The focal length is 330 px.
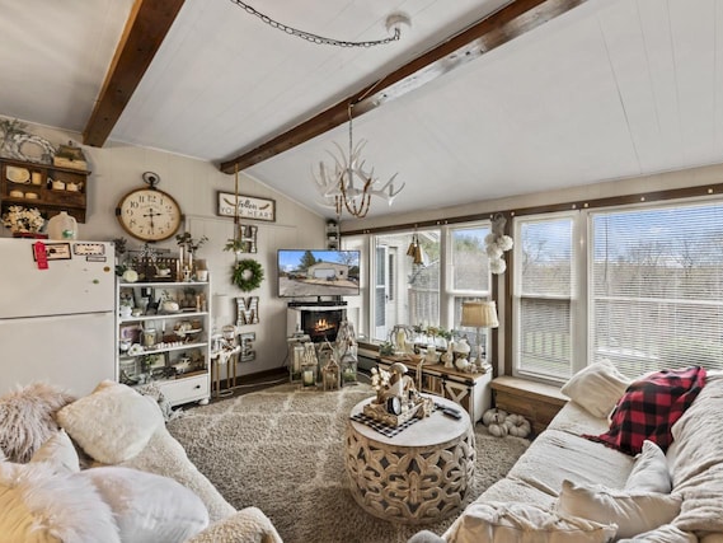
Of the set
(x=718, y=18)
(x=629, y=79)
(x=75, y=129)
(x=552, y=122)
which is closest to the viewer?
(x=718, y=18)

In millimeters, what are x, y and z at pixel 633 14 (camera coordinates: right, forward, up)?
(1278, 1511, 1205)

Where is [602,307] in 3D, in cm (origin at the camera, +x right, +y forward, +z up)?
(218, 292, -32)

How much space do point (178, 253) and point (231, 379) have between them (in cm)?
169

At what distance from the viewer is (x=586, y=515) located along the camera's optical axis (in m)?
0.99

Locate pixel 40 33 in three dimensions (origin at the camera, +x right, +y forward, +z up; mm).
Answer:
(-1808, 1974, 1342)

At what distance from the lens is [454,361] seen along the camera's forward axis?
3473 mm

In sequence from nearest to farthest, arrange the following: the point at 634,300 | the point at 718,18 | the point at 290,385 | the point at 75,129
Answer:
the point at 718,18, the point at 634,300, the point at 75,129, the point at 290,385

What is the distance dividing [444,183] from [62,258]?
11.3 ft

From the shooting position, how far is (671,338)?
259 cm

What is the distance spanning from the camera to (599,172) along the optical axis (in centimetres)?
273

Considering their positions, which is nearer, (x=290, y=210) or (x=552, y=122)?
(x=552, y=122)

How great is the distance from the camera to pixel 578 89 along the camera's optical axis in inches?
78.3

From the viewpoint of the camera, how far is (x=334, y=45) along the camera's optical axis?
194 cm

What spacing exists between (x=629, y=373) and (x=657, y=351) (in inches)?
11.2

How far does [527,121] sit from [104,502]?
2949 millimetres

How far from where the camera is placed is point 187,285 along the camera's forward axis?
12.7 ft

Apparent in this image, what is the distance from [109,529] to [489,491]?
150cm

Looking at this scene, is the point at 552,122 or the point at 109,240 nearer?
the point at 552,122

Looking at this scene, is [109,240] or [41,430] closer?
[41,430]

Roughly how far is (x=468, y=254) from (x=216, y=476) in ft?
10.4

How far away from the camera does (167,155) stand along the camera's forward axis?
3.92 meters

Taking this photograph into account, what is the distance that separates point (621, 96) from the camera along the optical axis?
1956mm
